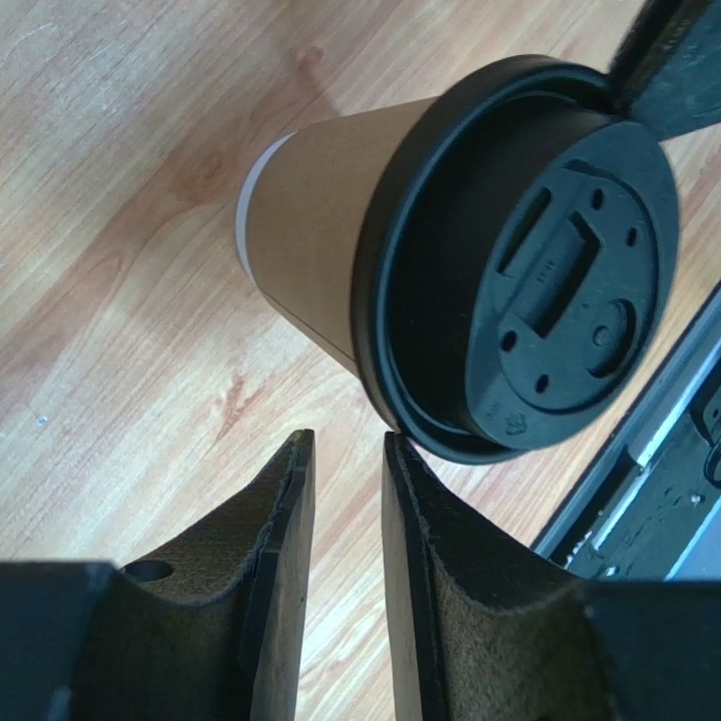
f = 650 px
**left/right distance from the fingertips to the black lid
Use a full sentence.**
For the fingers to line up with the black lid, the hand should shift 3 cm right.

